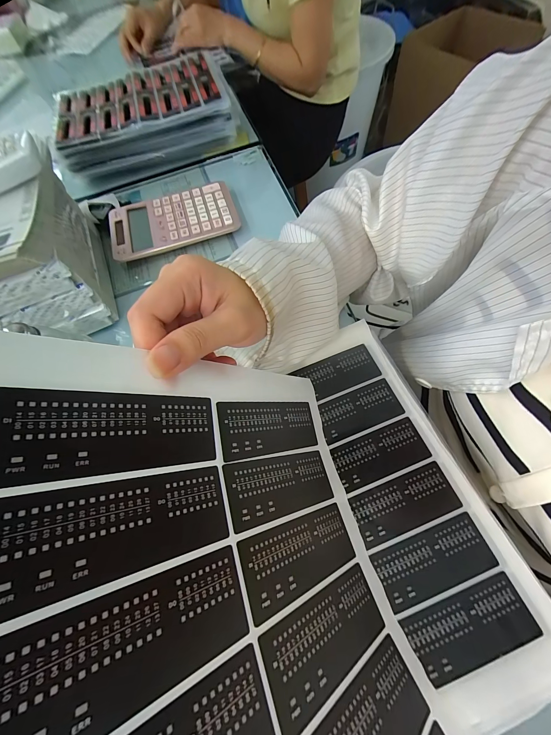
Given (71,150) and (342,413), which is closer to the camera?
(342,413)

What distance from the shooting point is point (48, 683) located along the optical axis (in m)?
0.086

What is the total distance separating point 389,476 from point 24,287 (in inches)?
14.81

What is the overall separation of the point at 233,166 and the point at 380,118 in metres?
1.230

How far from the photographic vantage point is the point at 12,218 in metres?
0.264

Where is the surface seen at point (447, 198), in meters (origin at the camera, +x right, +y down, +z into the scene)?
(0.129, -0.126, 0.215)

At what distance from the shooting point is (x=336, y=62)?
28.85 inches

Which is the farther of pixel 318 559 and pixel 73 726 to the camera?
pixel 318 559

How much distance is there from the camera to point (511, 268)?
0.196m

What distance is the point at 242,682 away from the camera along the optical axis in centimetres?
11.7

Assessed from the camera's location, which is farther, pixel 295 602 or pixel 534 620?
pixel 534 620

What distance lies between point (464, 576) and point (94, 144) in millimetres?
675

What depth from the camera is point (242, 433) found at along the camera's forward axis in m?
0.181

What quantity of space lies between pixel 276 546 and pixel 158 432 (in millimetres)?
92

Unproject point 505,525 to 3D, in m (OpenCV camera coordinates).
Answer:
(0.236, 0.161, 0.294)

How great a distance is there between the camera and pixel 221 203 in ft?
1.361

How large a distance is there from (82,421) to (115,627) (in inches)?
3.01

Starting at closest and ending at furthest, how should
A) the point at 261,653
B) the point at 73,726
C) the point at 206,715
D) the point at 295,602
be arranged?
the point at 73,726 → the point at 206,715 → the point at 261,653 → the point at 295,602

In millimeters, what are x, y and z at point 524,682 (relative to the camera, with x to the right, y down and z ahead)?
(150, 191, 174)

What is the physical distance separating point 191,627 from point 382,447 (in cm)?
17.8

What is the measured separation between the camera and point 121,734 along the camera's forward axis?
90 millimetres

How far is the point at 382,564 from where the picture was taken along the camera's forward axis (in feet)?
0.675

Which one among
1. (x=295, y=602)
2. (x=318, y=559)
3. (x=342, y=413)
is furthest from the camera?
(x=342, y=413)
